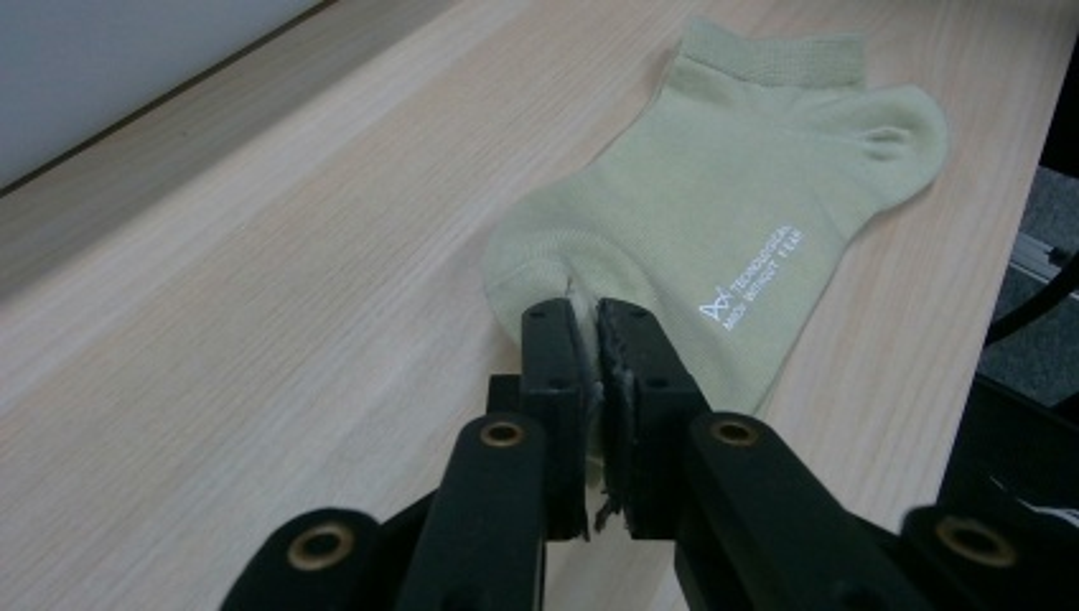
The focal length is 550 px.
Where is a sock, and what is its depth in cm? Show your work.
Location: (698, 227)
Opposite edges: (620, 137), (820, 289)
Size in pixels = sqrt((820 - 620)^2 + (289 - 137)^2) = 251 px
Actual size ≈ 7.8 cm
Distance = focal length * actual size / size in pixels = 550 * 7.8 / 251 = 17.1 cm
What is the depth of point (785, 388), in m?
0.147
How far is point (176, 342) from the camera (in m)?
0.137
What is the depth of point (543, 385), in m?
0.078
